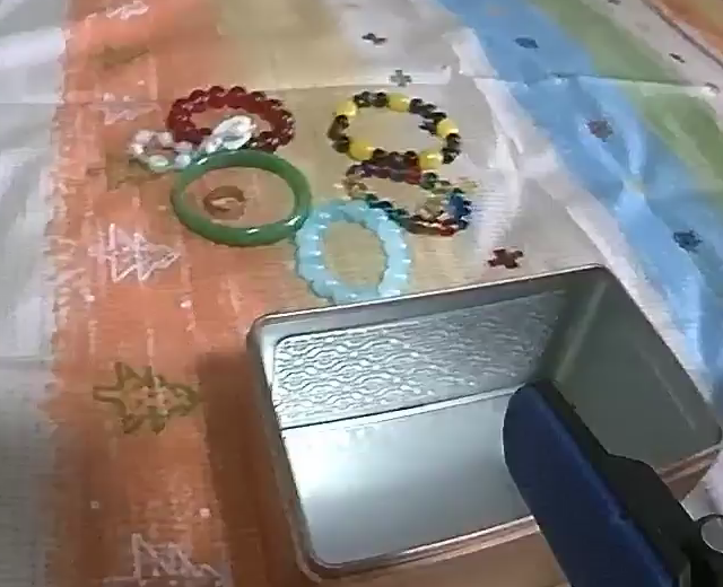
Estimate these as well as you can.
Now find how far the point at column 529, row 460 is from the point at column 191, row 513. Report lengths in centimeters. From the point at column 191, row 513 to the point at column 529, row 460 it is 16.2 cm.
Depth estimate for the point at column 201, row 207, please. Report lengths in centimeters. Relative to the camera, the point at column 201, row 207 sits at a depth of 35.3 cm.
In this image, which is closer: the point at column 17, row 388 or the point at column 706, row 529? Between the point at column 706, row 529 and the point at column 17, row 388, the nearer to the camera turns out to be the point at column 706, row 529.
Could you estimate how far the point at column 581, row 370 is from the camera, in centimeters? The distance from the camera to the point at column 581, row 370 is 27.2 cm.
Need depth of the point at column 191, row 513 from the camera. Report lengths in centimeters. In this image, the depth of the point at column 191, row 513 is roughly 23.7 cm.
camera to the point at column 529, row 460 distance pls
Report lengths in centimeters. Seen from the camera, the point at column 529, row 460 lies at a depth of 11.0 cm.
